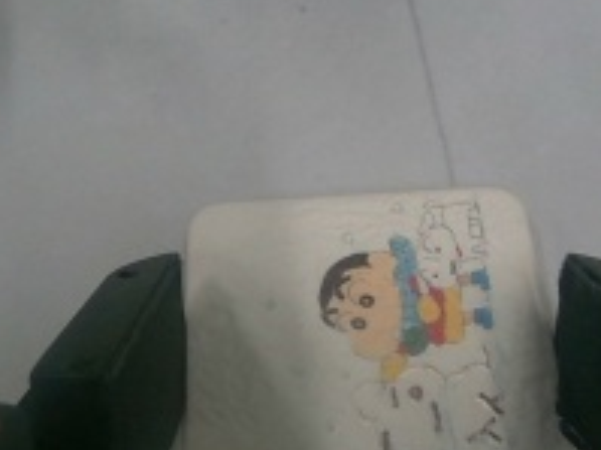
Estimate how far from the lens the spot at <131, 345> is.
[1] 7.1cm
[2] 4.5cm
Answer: 1
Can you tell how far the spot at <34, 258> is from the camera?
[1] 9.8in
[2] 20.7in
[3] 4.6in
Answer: 3
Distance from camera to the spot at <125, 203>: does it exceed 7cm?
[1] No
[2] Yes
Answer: 2
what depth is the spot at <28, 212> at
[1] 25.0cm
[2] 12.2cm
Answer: 2
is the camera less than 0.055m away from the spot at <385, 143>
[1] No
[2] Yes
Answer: 1
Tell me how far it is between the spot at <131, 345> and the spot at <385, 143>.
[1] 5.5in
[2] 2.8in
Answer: 2
